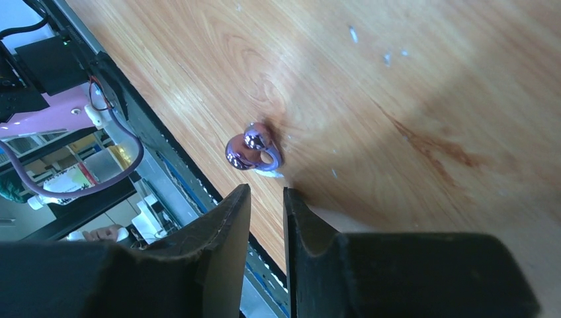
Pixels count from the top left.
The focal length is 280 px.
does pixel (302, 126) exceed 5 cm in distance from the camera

Yes.

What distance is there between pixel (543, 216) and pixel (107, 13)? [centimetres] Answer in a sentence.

They're about 28.1 cm apart.

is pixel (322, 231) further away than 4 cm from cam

Yes.

